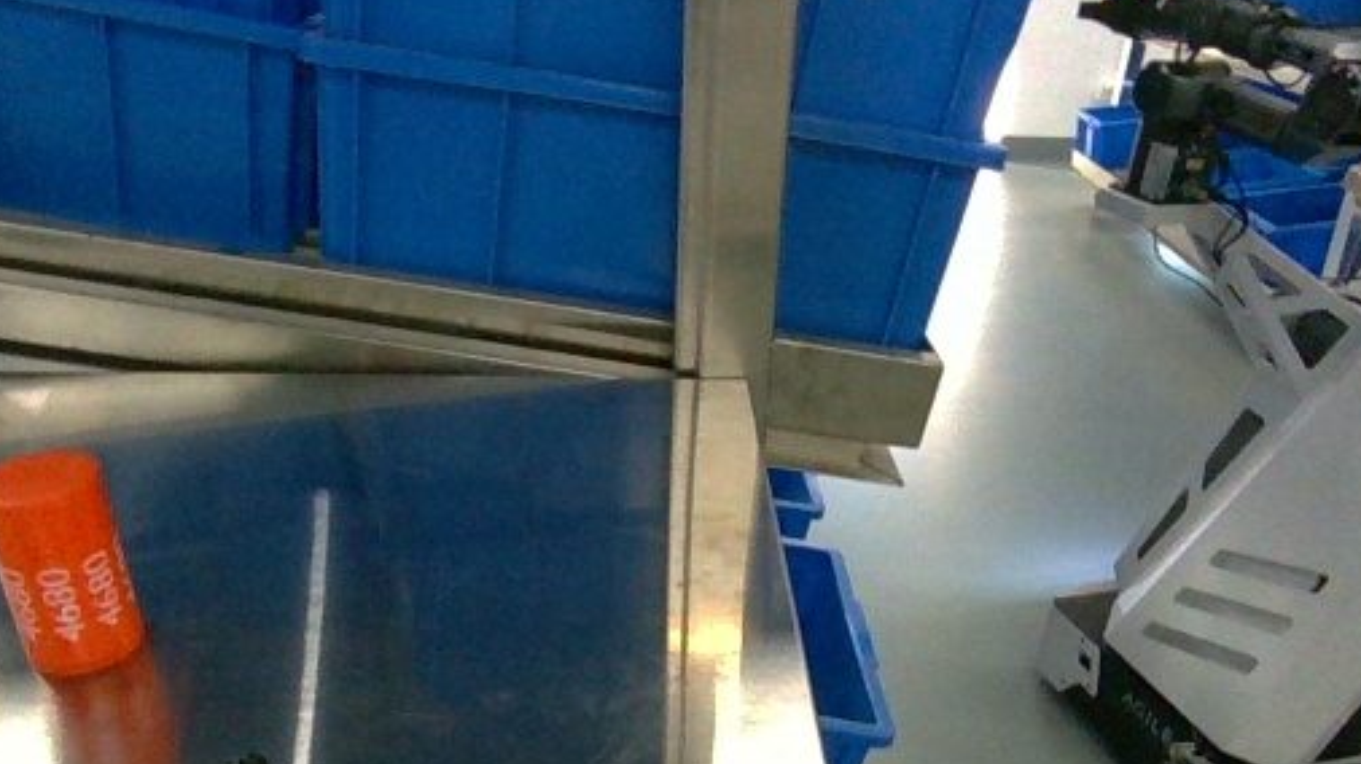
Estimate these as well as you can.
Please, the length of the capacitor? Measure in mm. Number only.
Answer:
94
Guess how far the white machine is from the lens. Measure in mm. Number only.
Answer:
1234
